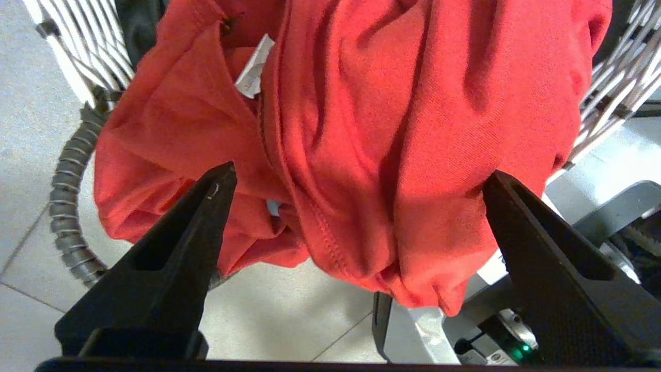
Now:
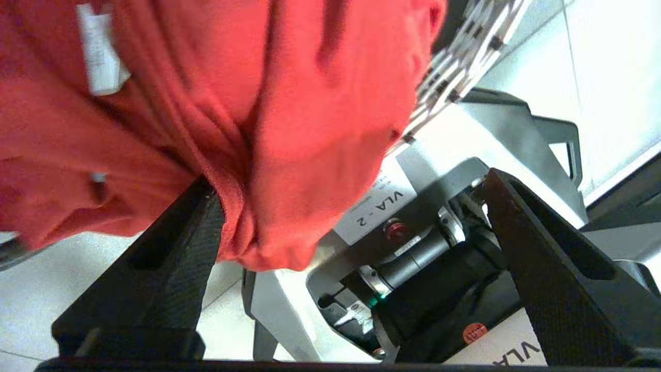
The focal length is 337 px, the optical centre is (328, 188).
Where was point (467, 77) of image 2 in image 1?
[640, 87]
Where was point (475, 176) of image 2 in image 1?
[649, 205]
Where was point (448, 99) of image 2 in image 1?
[614, 115]
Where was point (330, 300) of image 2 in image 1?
[467, 346]
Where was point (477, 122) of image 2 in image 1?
[648, 139]
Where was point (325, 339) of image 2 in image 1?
out of view
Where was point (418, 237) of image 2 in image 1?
hidden
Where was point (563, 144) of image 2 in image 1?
out of view
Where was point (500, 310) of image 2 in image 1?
out of view
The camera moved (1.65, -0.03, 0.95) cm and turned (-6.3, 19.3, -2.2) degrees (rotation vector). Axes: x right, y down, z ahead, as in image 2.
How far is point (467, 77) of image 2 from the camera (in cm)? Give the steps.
In image 1: (640, 87)
Lens distortion: small
With the camera's turn undone = (640, 87) rotated by (6.3, -19.3, 2.2) degrees = (484, 79)
Disparity in x = 484 - 467 = 17 px
Pixels from centre = 484 - 328 = 156 px
Depth = (focal length × move right - pixels from centre × move ahead) / disparity = (337 × 1.65 - 156 × 0.95) / 17 = (556.05 - 148.2) / 17 = 407.85 / 17 = 24.0 cm
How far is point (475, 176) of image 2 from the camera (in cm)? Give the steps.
In image 1: (649, 205)
Lens distortion: too large to triangulate
Depth ≈ 42.9 cm
